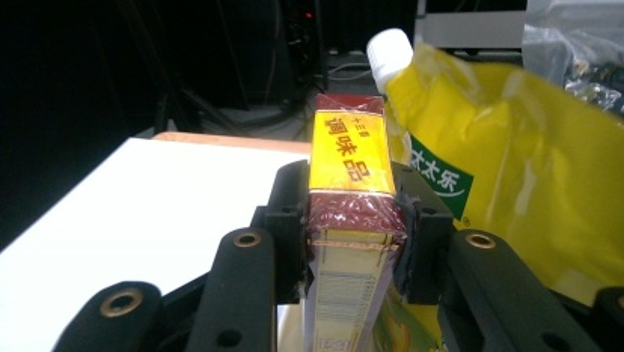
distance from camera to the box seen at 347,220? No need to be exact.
About 3 in.
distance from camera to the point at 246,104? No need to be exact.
About 59 in.
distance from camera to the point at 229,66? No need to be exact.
About 53 in.
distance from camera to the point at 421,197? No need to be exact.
About 3 in.
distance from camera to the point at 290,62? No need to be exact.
About 57 in.
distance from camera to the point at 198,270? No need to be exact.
About 12 in.
